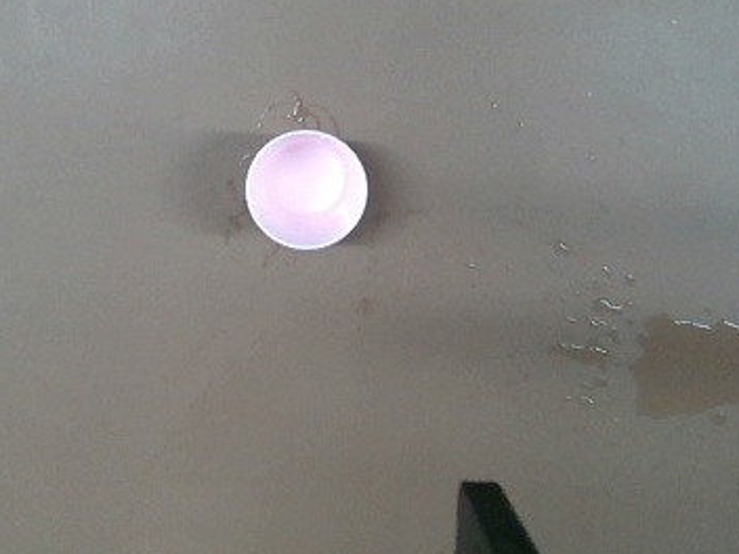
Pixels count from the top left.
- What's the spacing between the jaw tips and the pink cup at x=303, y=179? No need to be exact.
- ~0.44m.
